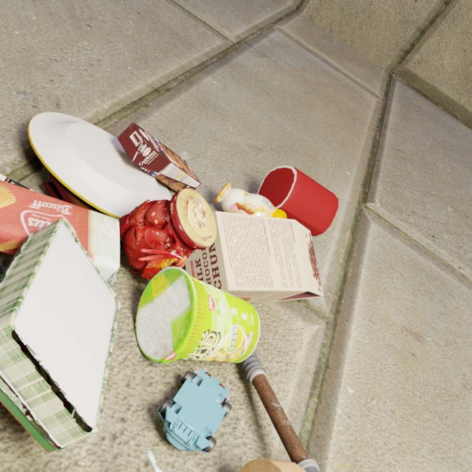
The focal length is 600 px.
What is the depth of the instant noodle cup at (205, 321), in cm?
64.2
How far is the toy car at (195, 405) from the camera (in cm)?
58.4
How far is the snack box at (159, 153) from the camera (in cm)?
85.4
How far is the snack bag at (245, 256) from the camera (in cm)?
77.2
